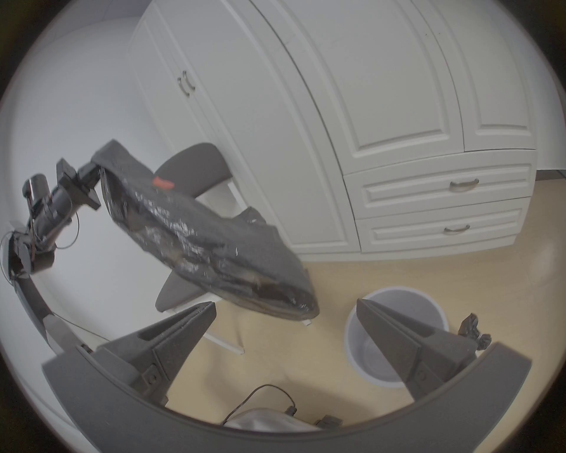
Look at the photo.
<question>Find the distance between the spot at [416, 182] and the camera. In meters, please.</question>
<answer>0.364 m</answer>
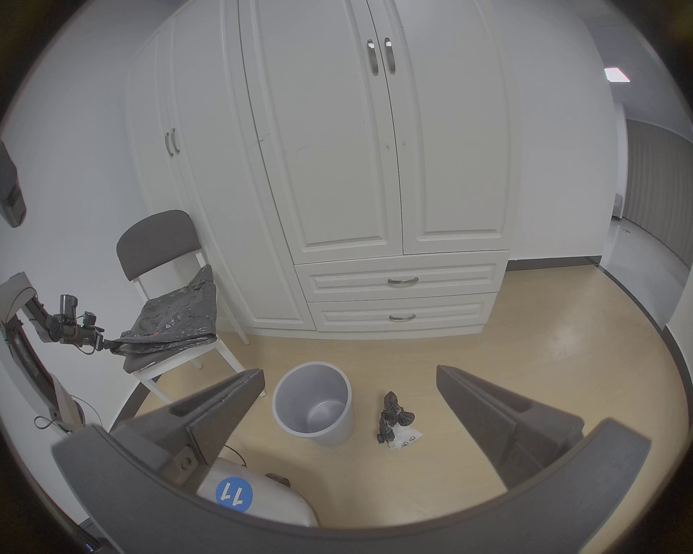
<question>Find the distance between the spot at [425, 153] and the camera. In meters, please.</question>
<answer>0.431 m</answer>
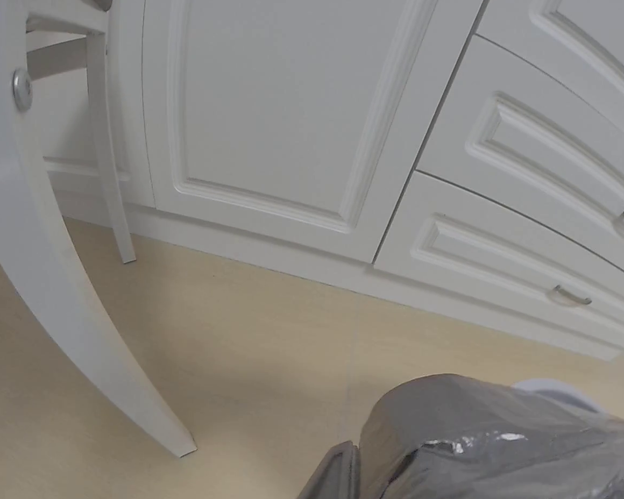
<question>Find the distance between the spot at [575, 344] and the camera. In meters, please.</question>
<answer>0.474 m</answer>
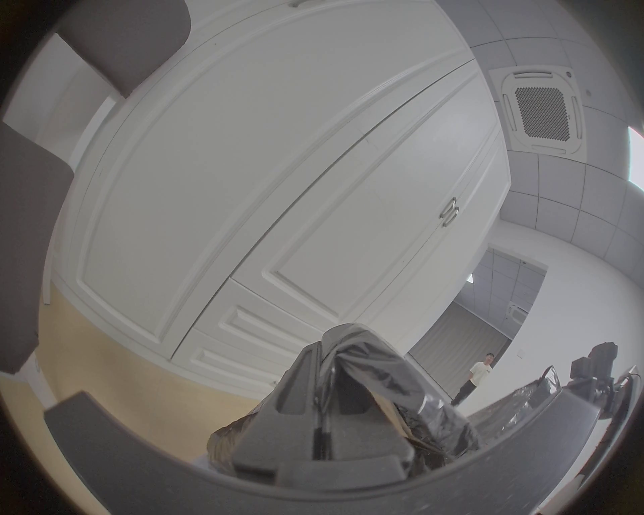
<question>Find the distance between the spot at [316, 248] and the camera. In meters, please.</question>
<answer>0.408 m</answer>
